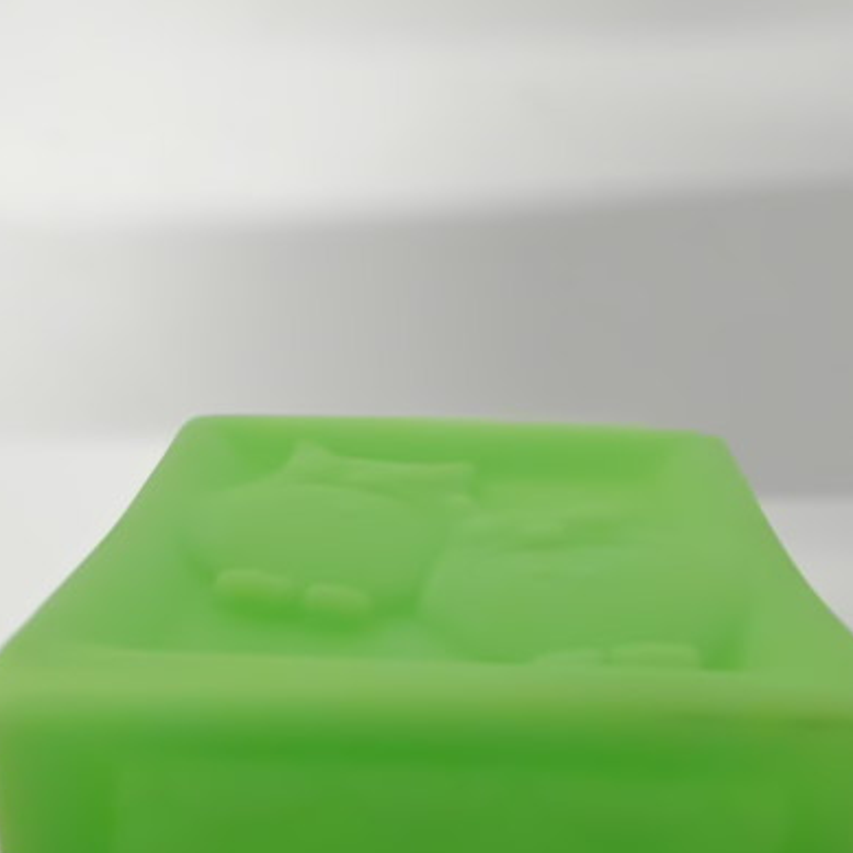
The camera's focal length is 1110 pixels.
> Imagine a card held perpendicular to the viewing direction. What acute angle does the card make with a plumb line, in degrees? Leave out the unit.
74
